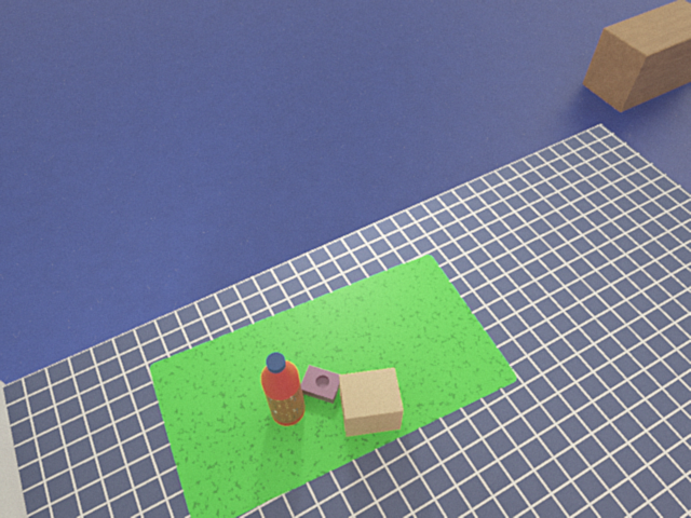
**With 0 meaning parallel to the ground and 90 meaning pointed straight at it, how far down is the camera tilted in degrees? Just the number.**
53

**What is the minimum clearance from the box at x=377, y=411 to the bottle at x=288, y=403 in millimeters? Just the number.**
64

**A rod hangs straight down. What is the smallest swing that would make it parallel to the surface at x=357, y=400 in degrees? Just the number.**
90

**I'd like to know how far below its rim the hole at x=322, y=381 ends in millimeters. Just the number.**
9

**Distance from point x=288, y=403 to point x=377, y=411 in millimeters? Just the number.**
142

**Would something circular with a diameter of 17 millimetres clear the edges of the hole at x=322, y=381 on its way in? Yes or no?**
Yes.

